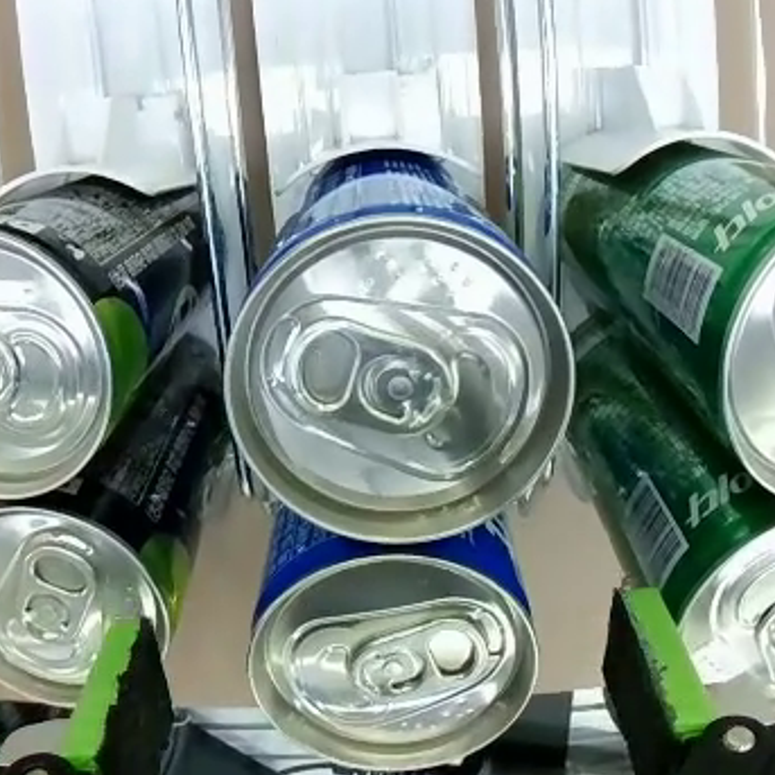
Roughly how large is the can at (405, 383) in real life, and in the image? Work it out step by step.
Physical size ~ 5.3 cm
Endpoints: (278, 242), (511, 500)
Size in pixels = sqrt((511 - 278)**2 + (500 - 242)**2) = 348 px
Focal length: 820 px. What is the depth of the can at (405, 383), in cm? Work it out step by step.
Depth = focal length * physical size / size in pixels = 820 * 5.3 / 348 = 12.5 cm
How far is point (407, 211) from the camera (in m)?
0.115
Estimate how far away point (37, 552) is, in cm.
15.3
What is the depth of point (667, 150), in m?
0.182
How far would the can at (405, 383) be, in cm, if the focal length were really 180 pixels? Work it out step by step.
Depth = focal length * physical size / size in pixels = 180 * 5.3 / 348 = 2.7 cm
